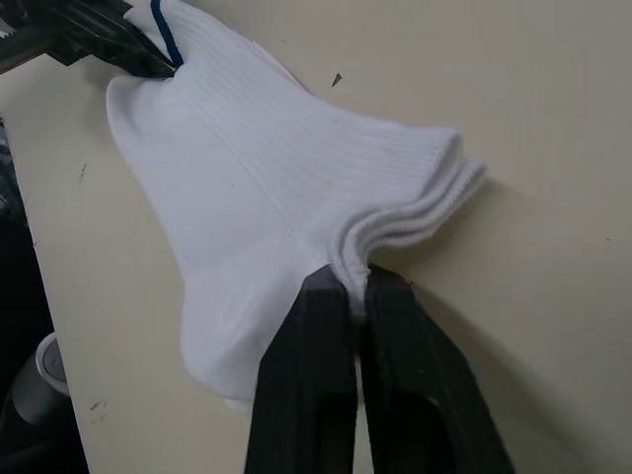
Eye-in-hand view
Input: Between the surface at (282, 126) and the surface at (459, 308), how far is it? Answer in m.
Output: 0.092m
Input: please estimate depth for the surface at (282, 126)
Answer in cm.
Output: 14.8cm
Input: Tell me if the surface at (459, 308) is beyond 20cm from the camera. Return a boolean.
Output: False
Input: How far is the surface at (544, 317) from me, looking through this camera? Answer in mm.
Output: 95mm
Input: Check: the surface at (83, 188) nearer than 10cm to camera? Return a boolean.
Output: False
